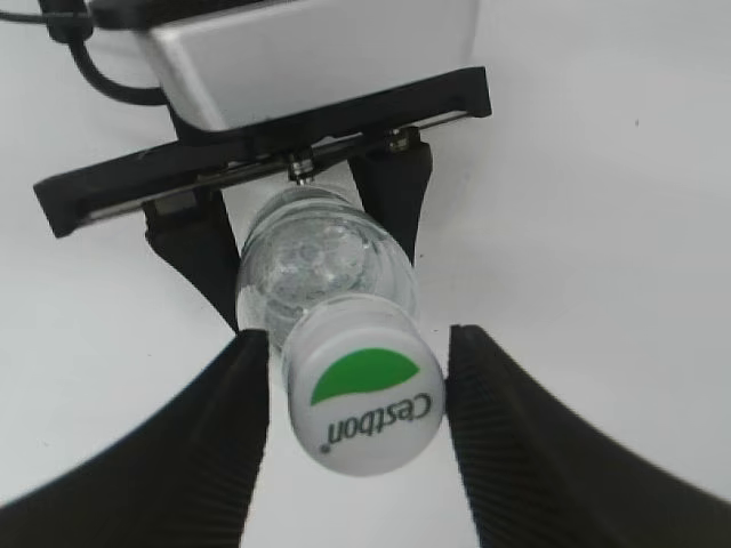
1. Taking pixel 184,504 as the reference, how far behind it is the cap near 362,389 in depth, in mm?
36 millimetres.
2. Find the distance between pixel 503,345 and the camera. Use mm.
301 millimetres.
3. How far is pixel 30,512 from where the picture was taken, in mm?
62 millimetres.
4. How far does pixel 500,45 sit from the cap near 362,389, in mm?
219 millimetres.
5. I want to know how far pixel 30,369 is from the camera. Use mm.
267 millimetres.
